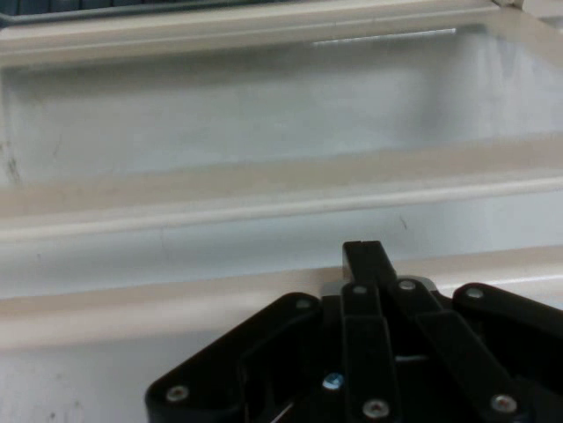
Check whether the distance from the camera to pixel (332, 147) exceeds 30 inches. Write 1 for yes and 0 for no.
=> 0
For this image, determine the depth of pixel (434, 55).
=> ~15.7 inches.
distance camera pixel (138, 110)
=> ~15.8 inches.
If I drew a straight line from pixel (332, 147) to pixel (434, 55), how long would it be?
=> ~4.0 inches.
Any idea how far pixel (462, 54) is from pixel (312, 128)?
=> ~4.8 inches.
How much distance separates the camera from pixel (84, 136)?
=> ~15.8 inches.
